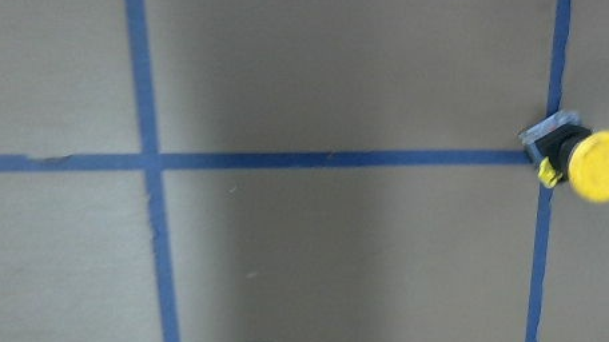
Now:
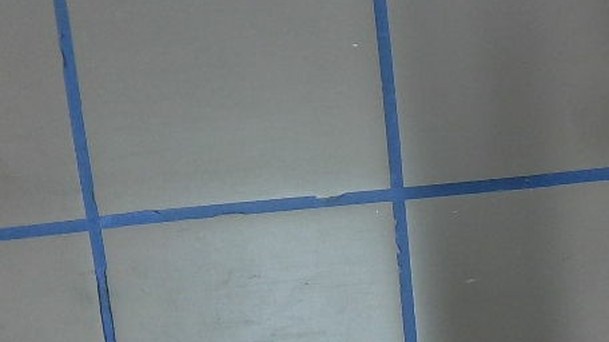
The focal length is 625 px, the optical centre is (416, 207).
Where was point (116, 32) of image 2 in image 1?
out of view
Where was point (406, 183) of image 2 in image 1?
[164, 149]
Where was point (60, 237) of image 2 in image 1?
out of view
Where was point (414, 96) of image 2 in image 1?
[178, 30]
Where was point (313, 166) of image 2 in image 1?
[24, 114]
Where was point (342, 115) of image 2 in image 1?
[68, 45]
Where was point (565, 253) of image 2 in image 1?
[372, 248]
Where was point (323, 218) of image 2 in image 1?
[43, 187]
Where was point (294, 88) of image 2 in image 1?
out of view
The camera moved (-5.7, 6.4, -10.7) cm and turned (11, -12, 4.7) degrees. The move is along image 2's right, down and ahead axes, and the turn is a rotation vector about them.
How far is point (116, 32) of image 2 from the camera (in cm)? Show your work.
Same point in image 1: out of view, so can't triangulate
Depth by eye ~ 46.8 cm
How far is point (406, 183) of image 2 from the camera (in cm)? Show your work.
Same point in image 1: (164, 149)
Lens distortion: small
Without the rotation = (164, 149) rotated by (-11, 12, -4.7) degrees = (307, 284)
Disparity in y = 284 - 183 = 101 px
Pixels from centre = 284 - 207 = 77 px
Depth = (focal length * move down - pixels from centre * move ahead) / disparity = (625 * 6.4 - 77 * (-10.7)) / 101 = (4000 - (-823.9)) / 101 = 4823.9 / 101 = 47.8 cm
